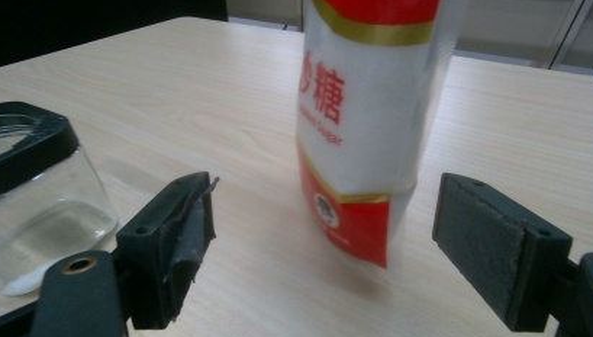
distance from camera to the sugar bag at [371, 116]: 13.2cm
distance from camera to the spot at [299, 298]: 18.0cm
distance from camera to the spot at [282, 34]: 59.8cm
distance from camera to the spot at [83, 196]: 18.5cm
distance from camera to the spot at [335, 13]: 12.1cm
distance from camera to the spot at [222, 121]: 34.0cm
